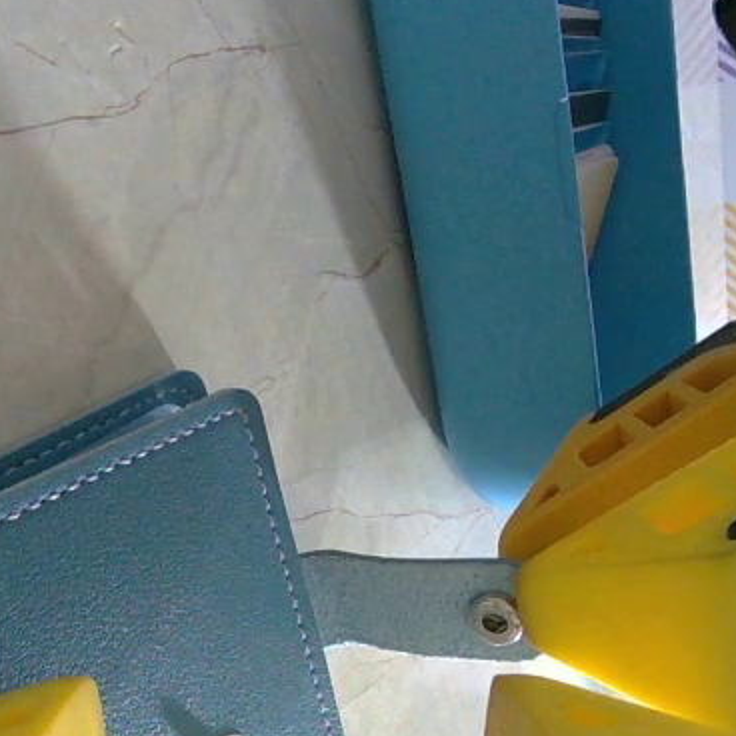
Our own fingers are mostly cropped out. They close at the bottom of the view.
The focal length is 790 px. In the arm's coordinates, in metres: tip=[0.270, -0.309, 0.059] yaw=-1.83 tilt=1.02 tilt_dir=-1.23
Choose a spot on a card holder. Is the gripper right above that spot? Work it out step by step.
Card holder: at (79, 621)
Where the gripper would land: (161, 688)
Gap right in the image ≈ -0.013 m
Gap up in the image ≈ 0.011 m
Image right, in the arm's axes = (cos(yaw), sin(yaw)) = (cos(-1.83), sin(-1.83)) = (-0.256, -0.967)
Image up, in the arm's axes = (-sin(yaw), cos(yaw)) = (0.967, -0.256)
Move = gap right · image right + gap up · image up = -0.013 · (-0.256, -0.967) + 0.011 · (0.967, -0.256) = (0.014, 0.010) m
Goal = tip + move = (0.270, -0.309) + (0.014, 0.010) = (0.284, -0.299) m
Distance to move = √(0.014² + 0.010²) = 0.017 m
Lined up (within 0.02 m)? 0.017 < 0.02, so yes
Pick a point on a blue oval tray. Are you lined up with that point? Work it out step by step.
Blue oval tray: at (499, 201)
Where the gripper would land: (161, 688)
Gap right in the image ≈ 0.081 m
Gap up in the image ≈ 0.085 m
Image right, in the arm's axes = (cos(yaw), sin(yaw)) = (cos(-1.83), sin(-1.83)) = (-0.256, -0.967)
Image up, in the arm's axes = (-sin(yaw), cos(yaw)) = (0.967, -0.256)
Move = gap right · image right + gap up · image up = 0.081 · (-0.256, -0.967) + 0.085 · (0.967, -0.256) = (0.061, -0.100) m
Goal = tip + move = (0.270, -0.309) + (0.061, -0.100) = (0.331, -0.409) m
Distance to move = √(0.061² + (-0.100)²) = 0.117 m
Lined up (within 0.02 m)? 0.117 ≥ 0.02, so no
